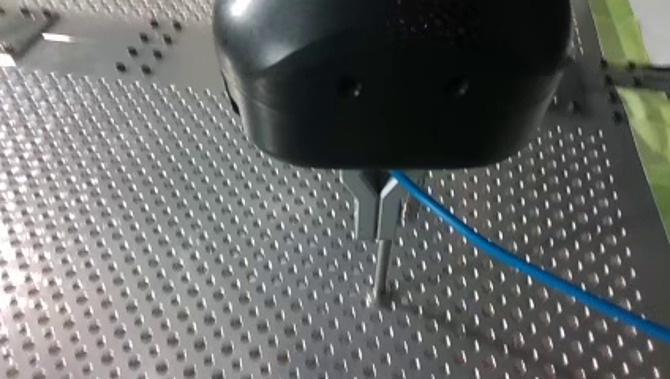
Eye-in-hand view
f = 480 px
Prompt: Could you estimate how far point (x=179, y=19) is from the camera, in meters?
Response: It's about 0.599 meters away.

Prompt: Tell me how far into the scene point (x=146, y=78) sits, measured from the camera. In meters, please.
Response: Depth: 0.526 meters.

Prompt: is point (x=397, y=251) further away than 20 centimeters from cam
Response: yes

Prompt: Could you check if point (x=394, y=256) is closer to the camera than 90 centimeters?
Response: yes

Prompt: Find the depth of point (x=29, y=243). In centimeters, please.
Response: That's 39.3 centimeters.

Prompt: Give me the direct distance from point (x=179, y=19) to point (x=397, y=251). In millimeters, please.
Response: Roughly 421 millimeters in a straight line.

